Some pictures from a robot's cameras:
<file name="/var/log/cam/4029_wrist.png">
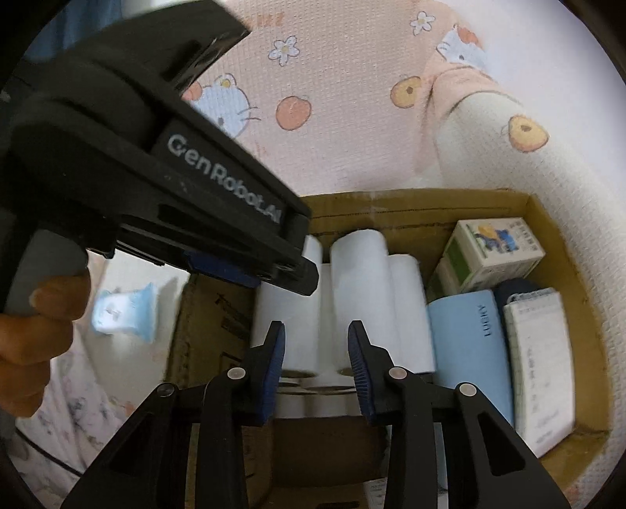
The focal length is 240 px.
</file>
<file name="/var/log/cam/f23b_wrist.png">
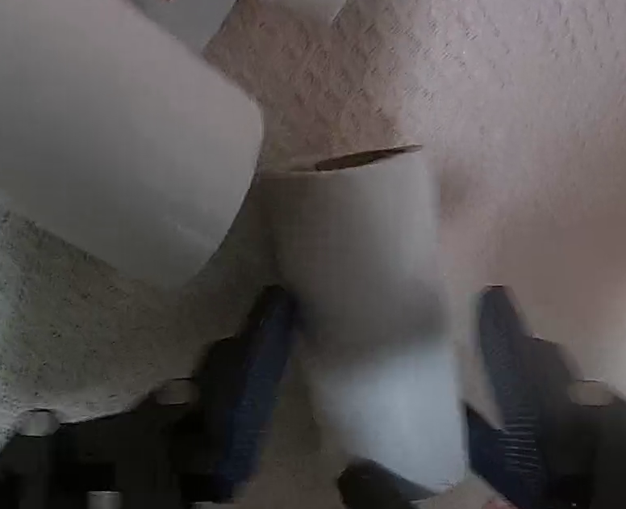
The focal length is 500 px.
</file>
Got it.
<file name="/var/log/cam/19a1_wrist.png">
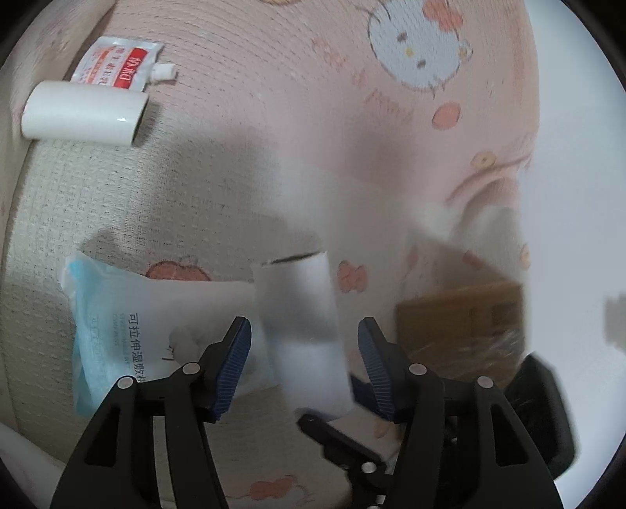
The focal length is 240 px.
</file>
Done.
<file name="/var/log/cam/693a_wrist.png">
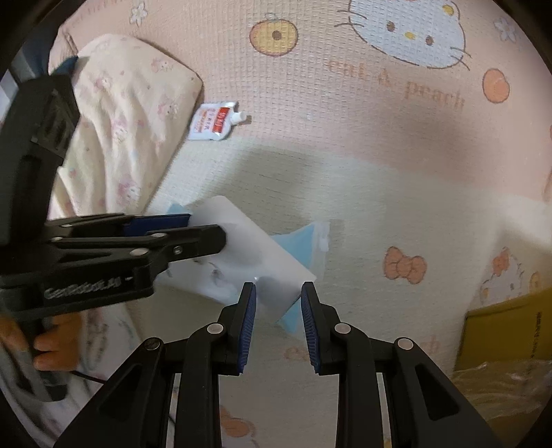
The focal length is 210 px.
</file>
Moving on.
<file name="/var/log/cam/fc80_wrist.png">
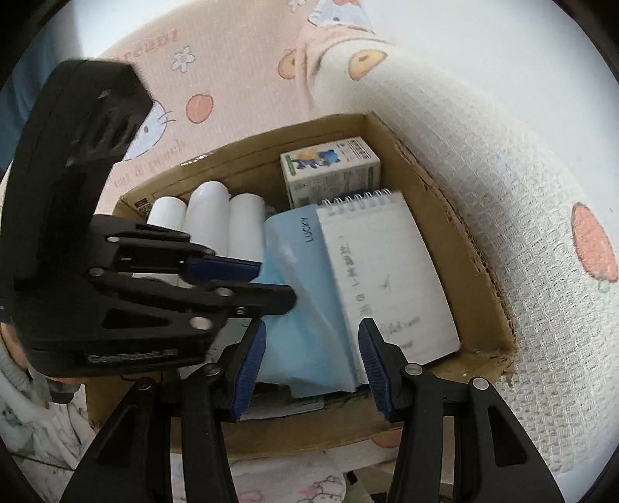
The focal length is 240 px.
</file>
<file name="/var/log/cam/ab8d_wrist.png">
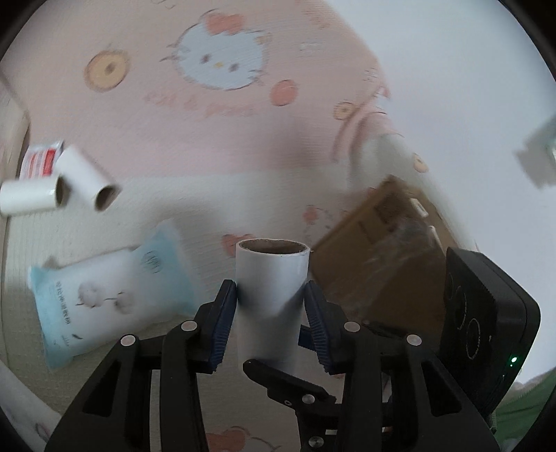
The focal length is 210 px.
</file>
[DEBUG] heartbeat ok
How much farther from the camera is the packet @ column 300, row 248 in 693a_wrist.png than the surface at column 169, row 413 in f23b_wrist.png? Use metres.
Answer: 0.097m.
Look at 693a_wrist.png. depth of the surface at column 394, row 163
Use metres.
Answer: 0.207m.
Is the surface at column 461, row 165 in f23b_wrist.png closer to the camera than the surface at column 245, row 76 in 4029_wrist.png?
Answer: Yes.
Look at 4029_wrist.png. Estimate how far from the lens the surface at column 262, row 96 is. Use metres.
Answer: 0.399m.
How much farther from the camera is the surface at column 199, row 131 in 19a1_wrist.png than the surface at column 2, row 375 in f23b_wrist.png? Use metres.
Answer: 0.070m.
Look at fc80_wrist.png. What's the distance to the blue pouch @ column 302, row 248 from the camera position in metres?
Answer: 0.191m.
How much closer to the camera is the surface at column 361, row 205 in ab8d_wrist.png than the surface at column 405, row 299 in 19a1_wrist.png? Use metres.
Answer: 0.104m.
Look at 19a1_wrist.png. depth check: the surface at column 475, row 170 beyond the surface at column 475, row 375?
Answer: Yes.
